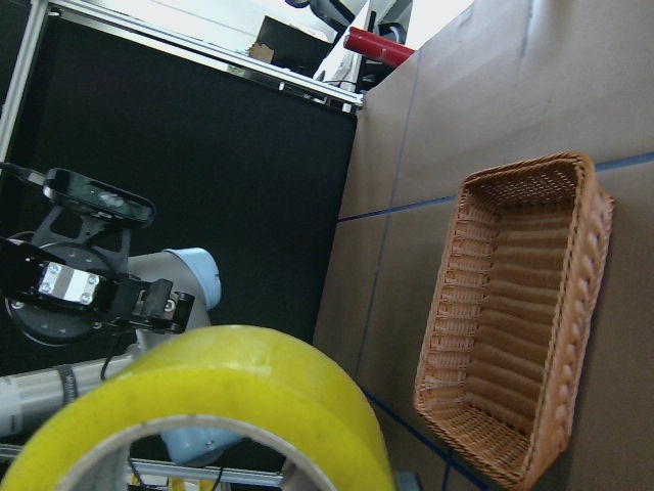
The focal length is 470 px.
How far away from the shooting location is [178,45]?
52.75 inches

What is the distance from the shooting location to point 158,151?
4.399 ft

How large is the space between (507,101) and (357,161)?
0.71 metres

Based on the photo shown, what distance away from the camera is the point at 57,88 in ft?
4.16

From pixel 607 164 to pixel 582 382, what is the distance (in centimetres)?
23.5

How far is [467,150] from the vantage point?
2.664 ft

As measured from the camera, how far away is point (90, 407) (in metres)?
0.11

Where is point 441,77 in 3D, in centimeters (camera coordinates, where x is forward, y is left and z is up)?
(97.7, -23.5, 34.4)

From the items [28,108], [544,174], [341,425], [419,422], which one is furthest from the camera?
[28,108]

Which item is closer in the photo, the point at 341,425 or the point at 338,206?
the point at 341,425

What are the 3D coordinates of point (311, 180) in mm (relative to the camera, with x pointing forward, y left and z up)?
(1461, 53, 196)

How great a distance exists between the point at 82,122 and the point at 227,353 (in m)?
1.38

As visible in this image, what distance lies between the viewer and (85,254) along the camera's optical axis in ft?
1.53

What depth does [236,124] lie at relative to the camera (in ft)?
4.60

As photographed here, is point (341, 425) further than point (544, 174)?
No

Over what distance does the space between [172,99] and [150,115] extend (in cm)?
7.5

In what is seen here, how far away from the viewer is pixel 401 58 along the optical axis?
54.30 inches

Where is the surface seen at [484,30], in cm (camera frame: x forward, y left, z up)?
(84.7, -28.1, 38.3)

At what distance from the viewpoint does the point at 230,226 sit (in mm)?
1394

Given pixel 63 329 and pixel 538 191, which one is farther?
pixel 538 191

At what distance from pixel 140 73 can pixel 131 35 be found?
0.355ft

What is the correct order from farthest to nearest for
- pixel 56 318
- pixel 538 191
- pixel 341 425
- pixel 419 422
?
pixel 419 422 > pixel 538 191 > pixel 56 318 > pixel 341 425

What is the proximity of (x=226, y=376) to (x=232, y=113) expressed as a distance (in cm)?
138.4
